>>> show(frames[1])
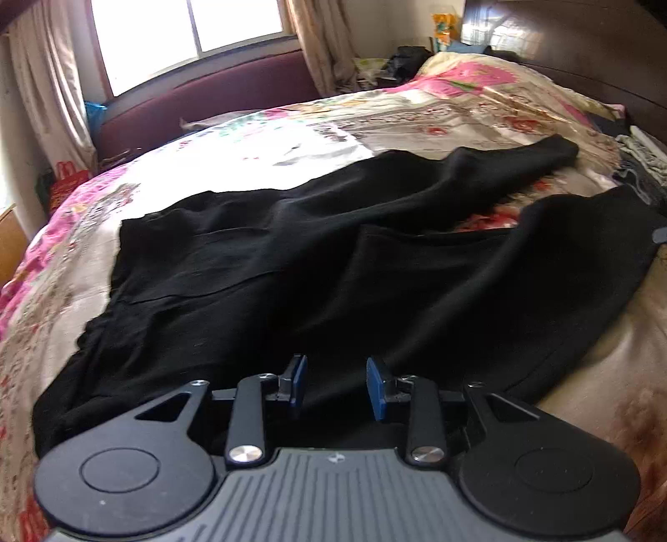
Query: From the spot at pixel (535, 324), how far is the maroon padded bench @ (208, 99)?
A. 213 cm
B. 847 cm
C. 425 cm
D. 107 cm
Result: A
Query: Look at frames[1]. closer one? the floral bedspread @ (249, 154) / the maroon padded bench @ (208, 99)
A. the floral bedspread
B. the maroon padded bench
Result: A
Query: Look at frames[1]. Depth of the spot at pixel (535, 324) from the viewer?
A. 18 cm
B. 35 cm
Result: A
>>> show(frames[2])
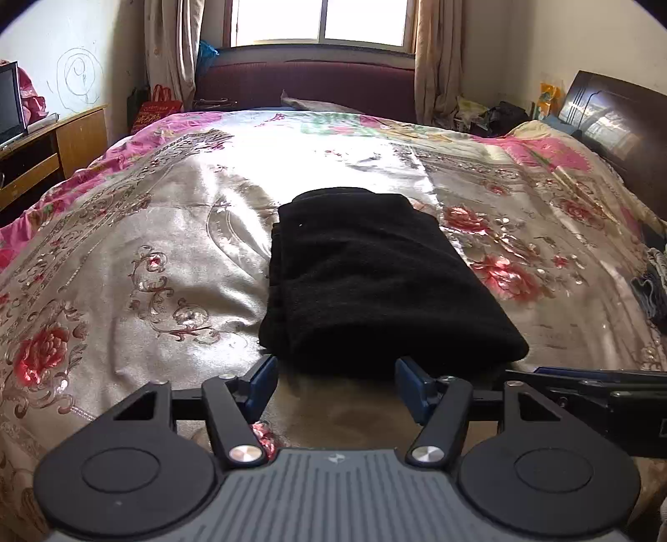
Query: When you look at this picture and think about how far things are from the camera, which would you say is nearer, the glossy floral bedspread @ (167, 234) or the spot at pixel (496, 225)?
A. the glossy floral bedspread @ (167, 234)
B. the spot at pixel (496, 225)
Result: A
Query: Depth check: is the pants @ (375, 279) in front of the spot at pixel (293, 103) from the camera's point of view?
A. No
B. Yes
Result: B
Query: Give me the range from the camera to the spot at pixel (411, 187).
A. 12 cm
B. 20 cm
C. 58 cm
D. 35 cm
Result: C
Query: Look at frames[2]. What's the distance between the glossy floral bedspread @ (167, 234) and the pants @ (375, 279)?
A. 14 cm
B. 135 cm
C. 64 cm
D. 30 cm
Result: D
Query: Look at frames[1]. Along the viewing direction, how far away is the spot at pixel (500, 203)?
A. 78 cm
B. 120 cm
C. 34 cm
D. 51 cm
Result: C
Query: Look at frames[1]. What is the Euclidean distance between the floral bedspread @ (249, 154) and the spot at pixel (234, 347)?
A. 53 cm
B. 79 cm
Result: A
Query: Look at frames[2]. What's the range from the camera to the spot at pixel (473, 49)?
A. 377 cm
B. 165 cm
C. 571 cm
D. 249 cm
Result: B
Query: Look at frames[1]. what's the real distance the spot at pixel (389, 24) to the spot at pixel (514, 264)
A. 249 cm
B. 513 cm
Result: A
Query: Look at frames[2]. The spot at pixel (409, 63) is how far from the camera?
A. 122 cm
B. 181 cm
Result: B
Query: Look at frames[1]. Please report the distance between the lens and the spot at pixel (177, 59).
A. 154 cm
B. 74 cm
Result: A
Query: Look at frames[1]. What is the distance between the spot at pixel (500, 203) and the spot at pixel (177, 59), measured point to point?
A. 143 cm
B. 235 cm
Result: B
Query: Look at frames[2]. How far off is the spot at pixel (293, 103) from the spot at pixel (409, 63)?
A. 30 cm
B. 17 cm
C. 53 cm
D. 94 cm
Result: D
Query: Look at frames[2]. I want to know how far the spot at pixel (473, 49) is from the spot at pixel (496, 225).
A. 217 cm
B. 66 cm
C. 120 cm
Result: A
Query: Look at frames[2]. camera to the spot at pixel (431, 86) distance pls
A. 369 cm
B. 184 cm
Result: B
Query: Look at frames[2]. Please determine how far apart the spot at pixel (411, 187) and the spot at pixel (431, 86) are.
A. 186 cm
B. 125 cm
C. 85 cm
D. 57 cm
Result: A
